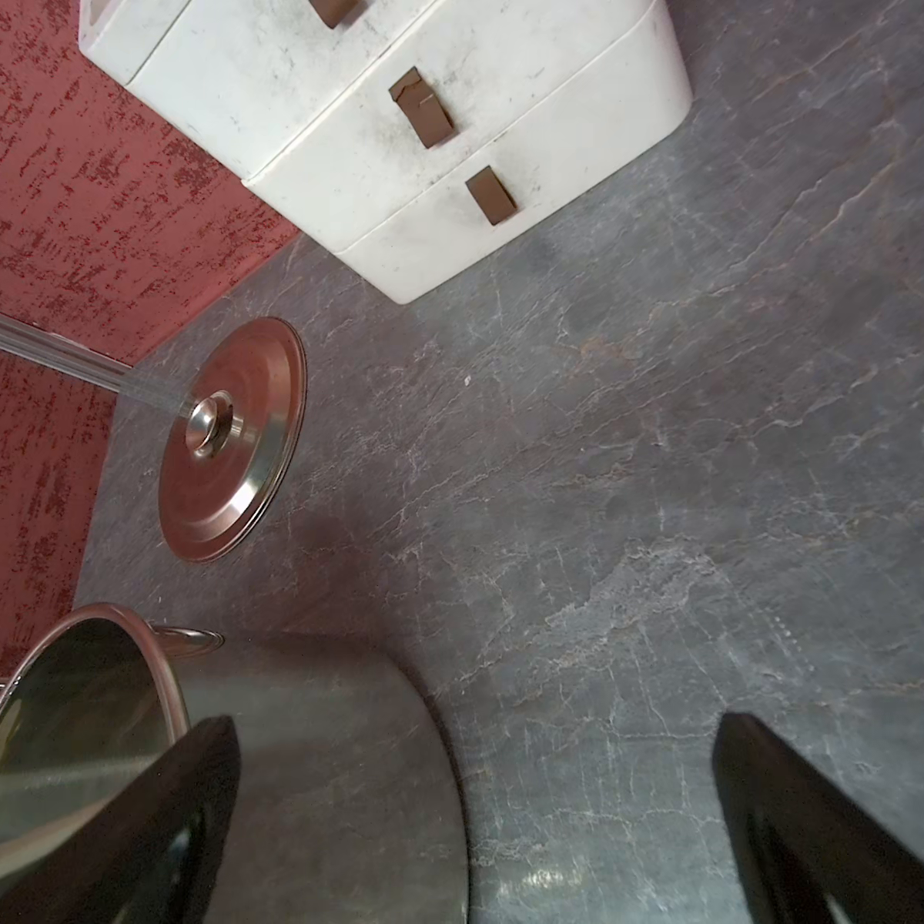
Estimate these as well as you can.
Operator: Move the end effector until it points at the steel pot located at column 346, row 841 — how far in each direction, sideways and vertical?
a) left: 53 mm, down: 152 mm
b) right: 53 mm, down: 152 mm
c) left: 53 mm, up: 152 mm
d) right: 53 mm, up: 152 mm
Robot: a
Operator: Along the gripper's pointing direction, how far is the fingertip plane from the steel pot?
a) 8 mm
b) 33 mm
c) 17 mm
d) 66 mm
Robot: d
